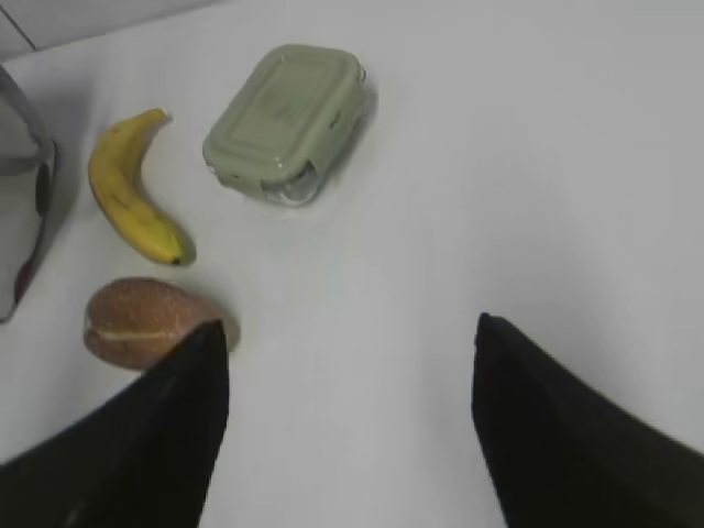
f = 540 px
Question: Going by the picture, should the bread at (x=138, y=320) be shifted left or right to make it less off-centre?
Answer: Right

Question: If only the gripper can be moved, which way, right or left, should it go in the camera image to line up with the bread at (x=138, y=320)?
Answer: Left

